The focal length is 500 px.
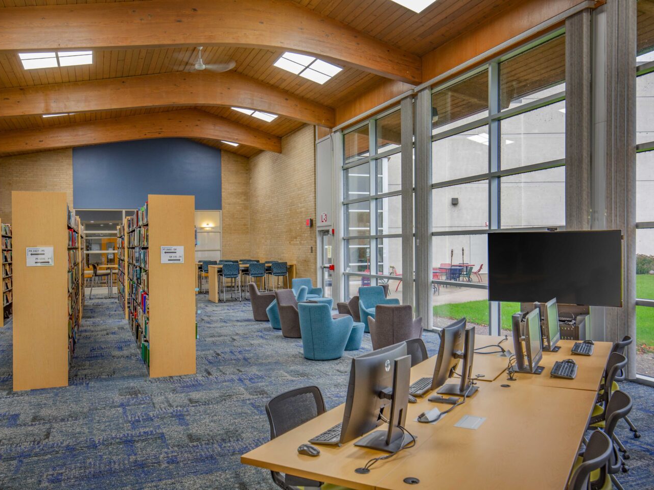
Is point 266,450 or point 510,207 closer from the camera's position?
point 266,450

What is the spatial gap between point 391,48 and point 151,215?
15.6ft

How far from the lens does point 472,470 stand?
1919 mm

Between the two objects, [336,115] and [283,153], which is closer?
[336,115]

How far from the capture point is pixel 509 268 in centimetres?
568

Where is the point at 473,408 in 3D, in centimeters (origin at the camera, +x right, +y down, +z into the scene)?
(79, 88, 270)

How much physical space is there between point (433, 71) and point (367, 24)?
1.35 metres

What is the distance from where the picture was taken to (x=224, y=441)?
389 centimetres

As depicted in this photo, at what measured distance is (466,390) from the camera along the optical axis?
2948 millimetres

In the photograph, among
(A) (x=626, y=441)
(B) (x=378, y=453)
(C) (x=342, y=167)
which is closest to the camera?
(B) (x=378, y=453)

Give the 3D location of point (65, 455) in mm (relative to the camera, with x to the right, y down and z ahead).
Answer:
(-1893, 1524, 3700)

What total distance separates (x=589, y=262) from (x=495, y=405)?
3082 mm

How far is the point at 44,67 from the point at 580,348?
366 inches

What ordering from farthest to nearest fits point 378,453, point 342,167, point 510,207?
point 342,167
point 510,207
point 378,453

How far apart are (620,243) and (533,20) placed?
10.2ft

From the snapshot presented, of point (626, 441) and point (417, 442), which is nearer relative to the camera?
point (417, 442)

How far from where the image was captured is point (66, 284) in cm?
558

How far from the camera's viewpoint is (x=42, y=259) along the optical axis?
544cm

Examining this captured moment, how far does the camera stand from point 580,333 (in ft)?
17.6

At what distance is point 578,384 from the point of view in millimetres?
3143

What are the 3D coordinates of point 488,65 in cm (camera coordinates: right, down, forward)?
(232, -258, 718)

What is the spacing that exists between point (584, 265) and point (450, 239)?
3.02 metres

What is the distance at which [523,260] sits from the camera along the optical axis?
18.3ft
